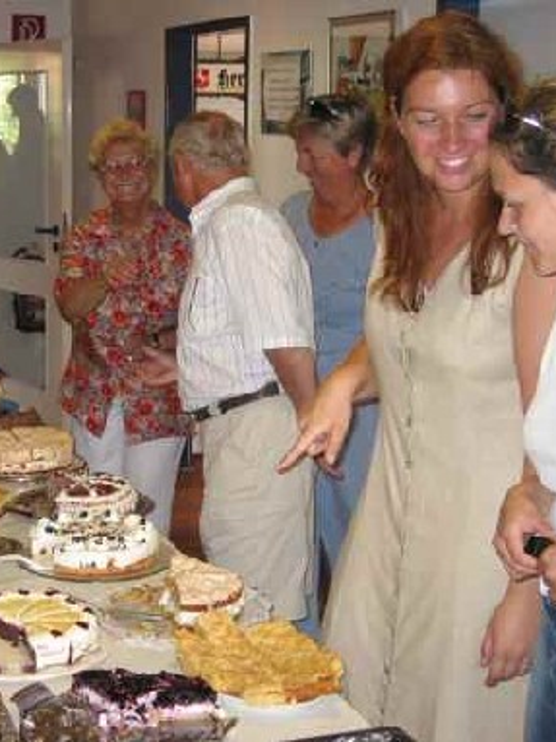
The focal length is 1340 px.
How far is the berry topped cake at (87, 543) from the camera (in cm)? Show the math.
Edge pixels: (29, 548), (161, 542)
Real span: about 22.2 cm
Span in pixels = sqrt((161 - 29)^2 + (548 - 542)^2) = 132 px
Depth = focal length * real span / span in pixels = 1340 * 22.2 / 132 = 225.4 cm
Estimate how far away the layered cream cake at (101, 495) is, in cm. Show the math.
Edge pixels: (53, 500), (139, 500)
Real span: about 15.5 cm
Span in pixels = 139 - 53 = 86 px
Depth = focal length * real span / span in pixels = 1340 * 15.5 / 86 = 241.5 cm
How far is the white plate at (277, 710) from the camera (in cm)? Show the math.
Edge pixels: (222, 707), (334, 707)
Real span: about 13.8 cm
Span in pixels = 334 - 222 = 112 px
Depth = focal length * real span / span in pixels = 1340 * 13.8 / 112 = 165.1 cm
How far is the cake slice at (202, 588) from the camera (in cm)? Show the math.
Edge pixels: (159, 599), (245, 598)
Real span: about 12.7 cm
Span in pixels = sqrt((245 - 159)^2 + (599 - 598)^2) = 86 px
Depth = focal length * real span / span in pixels = 1340 * 12.7 / 86 = 197.9 cm
